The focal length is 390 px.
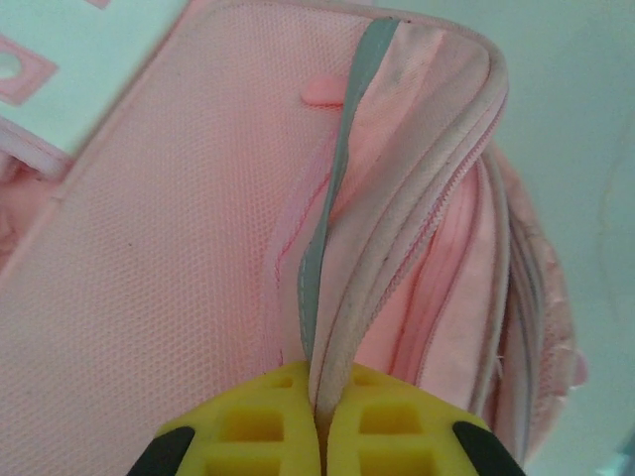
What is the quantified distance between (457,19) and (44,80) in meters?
0.31

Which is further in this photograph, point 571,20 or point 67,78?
point 571,20

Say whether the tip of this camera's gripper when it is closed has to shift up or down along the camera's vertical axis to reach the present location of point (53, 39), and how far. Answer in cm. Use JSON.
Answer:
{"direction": "up", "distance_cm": 11.2}

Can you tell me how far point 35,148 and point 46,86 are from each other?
0.03m

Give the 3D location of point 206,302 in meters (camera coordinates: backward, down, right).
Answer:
(-0.130, 0.022, -0.037)

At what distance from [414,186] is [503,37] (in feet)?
1.04

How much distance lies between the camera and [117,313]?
0.411ft

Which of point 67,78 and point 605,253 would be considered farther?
point 605,253

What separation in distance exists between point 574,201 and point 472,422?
0.29 metres

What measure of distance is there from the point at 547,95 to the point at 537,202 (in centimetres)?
9.8

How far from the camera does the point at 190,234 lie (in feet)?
0.45

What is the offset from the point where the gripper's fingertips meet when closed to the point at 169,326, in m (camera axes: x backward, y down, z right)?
(-0.032, -0.006, -0.050)

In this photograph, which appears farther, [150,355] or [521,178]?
[521,178]

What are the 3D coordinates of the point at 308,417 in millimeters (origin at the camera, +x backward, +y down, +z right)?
(-66, 31, -2)

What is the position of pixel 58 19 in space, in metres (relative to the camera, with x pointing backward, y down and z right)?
(-0.153, -0.086, -0.103)

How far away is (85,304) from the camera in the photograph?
12.5 cm

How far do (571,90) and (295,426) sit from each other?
1.214ft

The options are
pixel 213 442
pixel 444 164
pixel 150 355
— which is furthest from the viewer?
pixel 150 355

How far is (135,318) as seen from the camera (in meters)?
0.12

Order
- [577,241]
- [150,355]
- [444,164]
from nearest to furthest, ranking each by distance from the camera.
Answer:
[444,164] < [150,355] < [577,241]

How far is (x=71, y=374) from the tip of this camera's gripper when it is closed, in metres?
0.08

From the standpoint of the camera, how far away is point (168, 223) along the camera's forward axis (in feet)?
0.45

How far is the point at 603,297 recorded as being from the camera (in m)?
0.28

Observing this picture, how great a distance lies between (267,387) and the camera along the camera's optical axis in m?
0.08

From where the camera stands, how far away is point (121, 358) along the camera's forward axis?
0.398 feet

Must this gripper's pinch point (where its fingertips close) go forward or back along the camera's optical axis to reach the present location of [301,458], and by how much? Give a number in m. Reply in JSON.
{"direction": "back", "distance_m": 0.038}

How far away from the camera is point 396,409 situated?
71 millimetres
